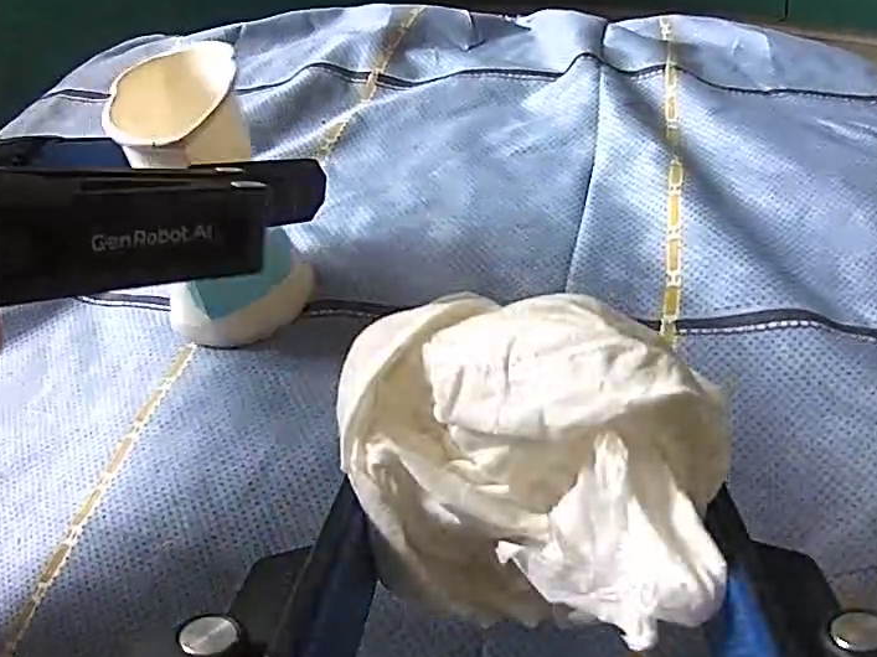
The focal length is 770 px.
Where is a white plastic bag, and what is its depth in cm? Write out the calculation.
Location: (537, 456)
Edges: (343, 463), (725, 475)
Apparent span = √((725 - 343)² + (475 - 463)²) = 382 px
Actual span ≈ 5.3 cm
Depth = focal length × actual span / apparent span = 770 × 5.3 / 382 = 10.7 cm
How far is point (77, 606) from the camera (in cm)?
16.0
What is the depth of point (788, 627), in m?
0.076
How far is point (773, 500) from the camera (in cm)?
18.1
